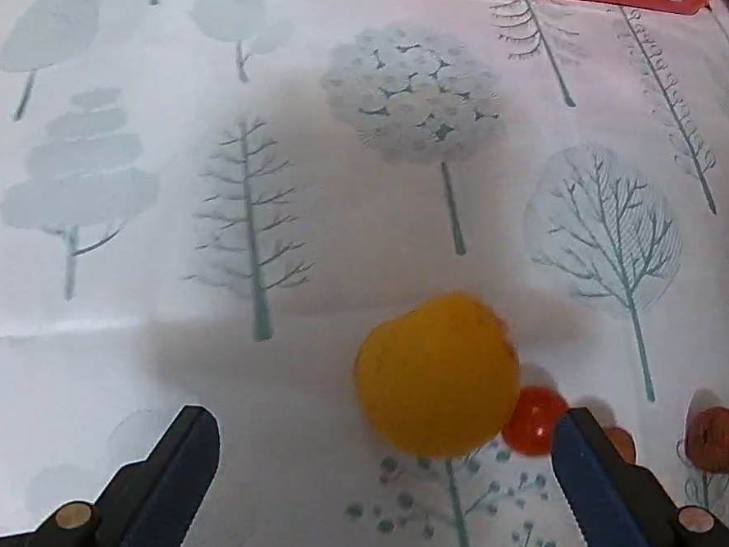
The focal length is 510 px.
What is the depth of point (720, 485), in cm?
19.6
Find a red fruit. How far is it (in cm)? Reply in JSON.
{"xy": [530, 430], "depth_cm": 16.7}
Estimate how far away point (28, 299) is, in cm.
16.5
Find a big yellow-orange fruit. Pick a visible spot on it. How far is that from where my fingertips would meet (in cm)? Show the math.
Where the fingertips would meet: pixel (378, 414), depth ≈ 13.1 cm
Big yellow-orange fruit: pixel (434, 371), depth ≈ 14.1 cm
Forward = object depth - fingertip depth = 14.1 - 13.1 = 1.0 cm
Right of the fingertips ≈ 1.6 cm
Down from the fingertips ≈ -0.9 cm
Total distance = sqrt(forward^2 + right^2 + down^2) = sqrt(1.0^2 + 1.6^2 + (-0.9)^2) = 2.1 cm
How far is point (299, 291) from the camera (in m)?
0.187
